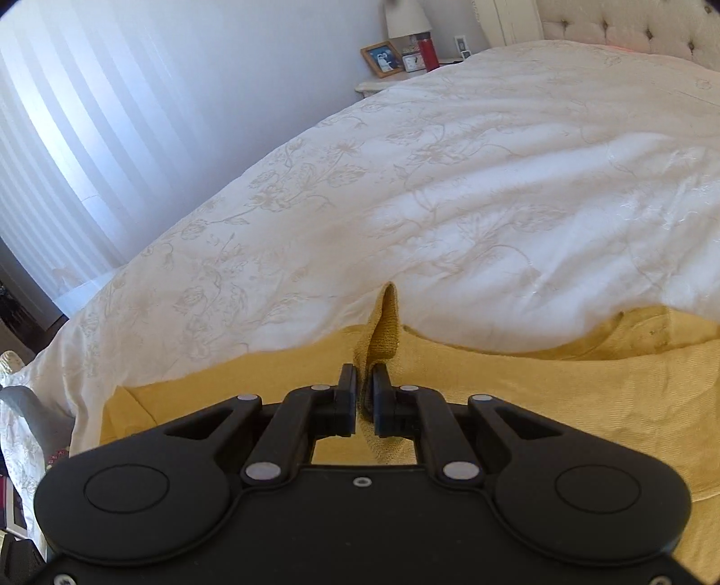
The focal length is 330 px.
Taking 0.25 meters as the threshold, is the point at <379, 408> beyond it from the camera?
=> No.
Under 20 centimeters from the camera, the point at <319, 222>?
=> No.
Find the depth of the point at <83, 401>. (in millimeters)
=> Roughly 392 millimeters.
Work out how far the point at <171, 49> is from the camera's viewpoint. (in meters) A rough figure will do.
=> Roughly 0.85 meters.
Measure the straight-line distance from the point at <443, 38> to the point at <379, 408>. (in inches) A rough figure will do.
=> Roughly 68 inches.
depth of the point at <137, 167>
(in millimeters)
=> Roughly 995 millimeters.
